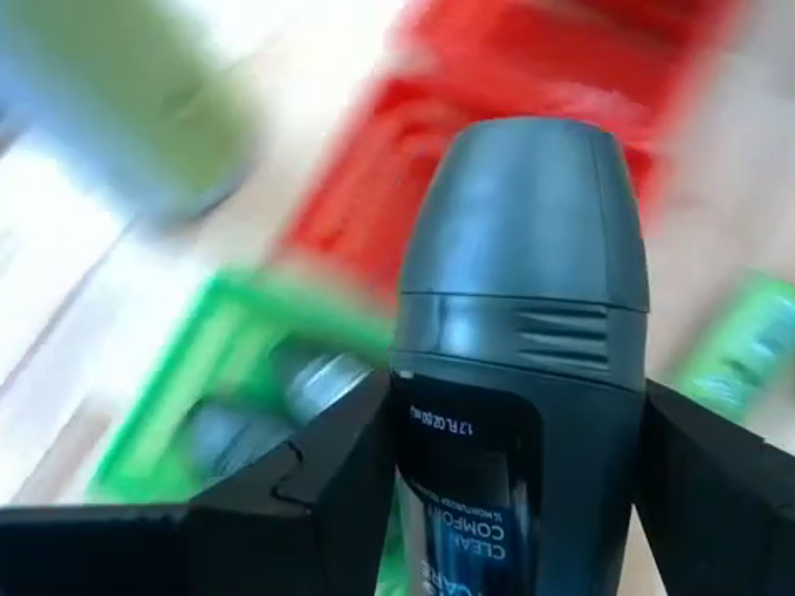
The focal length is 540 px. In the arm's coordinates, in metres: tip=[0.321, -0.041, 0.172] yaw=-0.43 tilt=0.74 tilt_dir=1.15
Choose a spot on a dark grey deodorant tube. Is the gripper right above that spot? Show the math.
Dark grey deodorant tube: at (522, 249)
Going straight down, the gripper lands at: (507, 396)
Offset right in the image ≈ 0.000 m
Offset up in the image ≈ 0.014 m
Image right, in the arm's axes = (cos(yaw), sin(yaw)) = (cos(-0.43), sin(-0.43)) = (0.909, -0.417)
Image up, in the arm's axes = (-sin(yaw), cos(yaw)) = (0.417, 0.909)
Move = offset right × image right + offset up × image up = 0.000 × (0.909, -0.417) + 0.014 × (0.417, 0.909) = (0.006, 0.013) m
New position = tip + move = (0.321, -0.041) + (0.006, 0.013) = (0.327, -0.028) m
Length of the move = √(0.006² + 0.013²) = 0.014 m
Lined up (within 0.02 m)? 0.014 < 0.02, so yes
